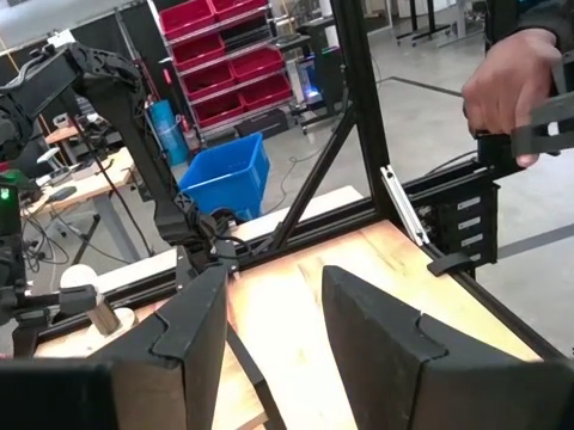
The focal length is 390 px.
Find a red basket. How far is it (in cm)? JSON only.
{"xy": [260, 61], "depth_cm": 403.2}
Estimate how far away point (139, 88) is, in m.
0.598
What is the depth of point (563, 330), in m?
1.343
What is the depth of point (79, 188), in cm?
193.1
